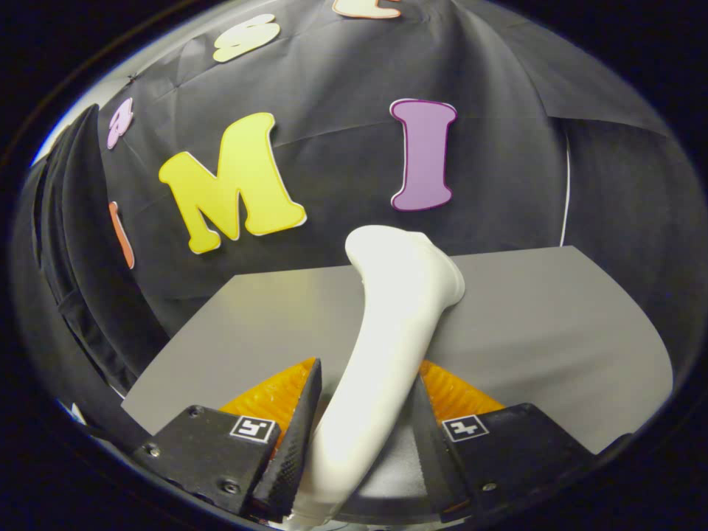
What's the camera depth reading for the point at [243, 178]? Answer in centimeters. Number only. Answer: 45.4
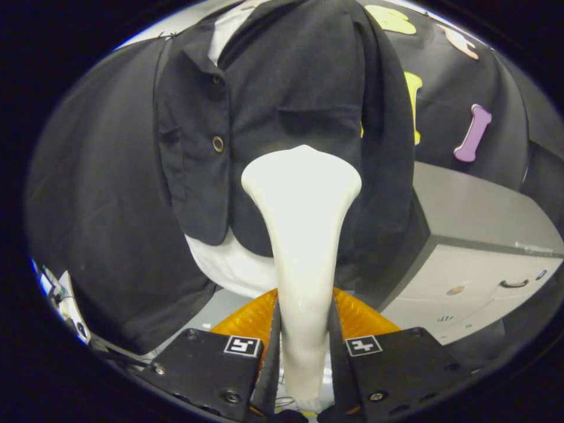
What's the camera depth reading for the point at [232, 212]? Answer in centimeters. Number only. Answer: 30.0
